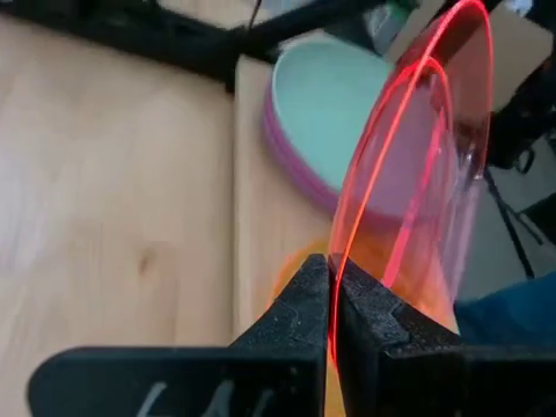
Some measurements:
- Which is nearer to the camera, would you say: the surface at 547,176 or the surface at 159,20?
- The surface at 159,20 is the nearer one.
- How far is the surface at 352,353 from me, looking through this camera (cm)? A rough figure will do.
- About 8 centimeters from the camera.
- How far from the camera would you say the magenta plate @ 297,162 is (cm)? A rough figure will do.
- About 30 centimeters from the camera.
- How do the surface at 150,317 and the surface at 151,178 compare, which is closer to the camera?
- That would be the surface at 150,317.
